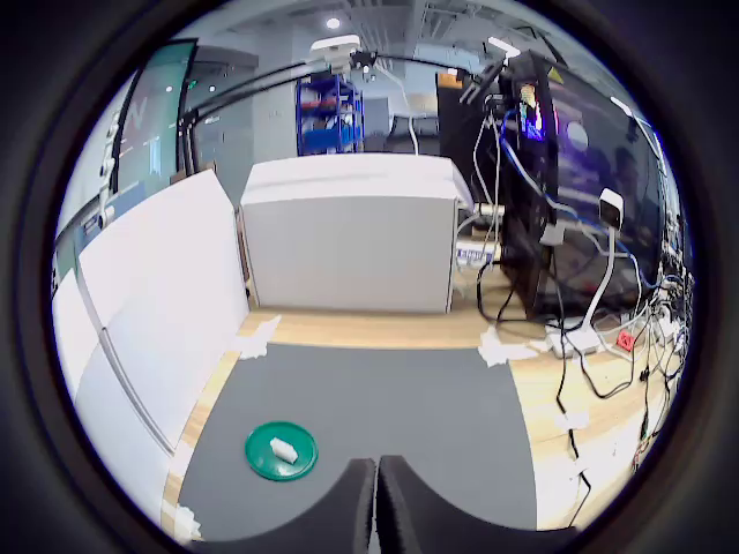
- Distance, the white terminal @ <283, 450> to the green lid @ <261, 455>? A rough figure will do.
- The estimated distance from the green lid @ <261, 455> to the white terminal @ <283, 450> is 4 cm.
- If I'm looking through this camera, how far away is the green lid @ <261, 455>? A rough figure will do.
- The camera depth at the green lid @ <261, 455> is 29 cm.
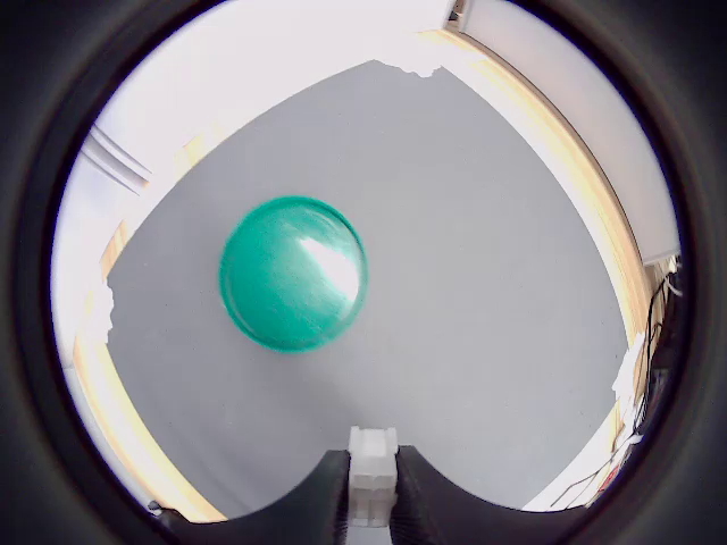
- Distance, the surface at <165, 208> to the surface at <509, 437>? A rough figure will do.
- The estimated distance from the surface at <509, 437> to the surface at <165, 208> is 29 cm.
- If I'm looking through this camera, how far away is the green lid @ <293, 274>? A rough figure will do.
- The camera depth at the green lid @ <293, 274> is 17 cm.
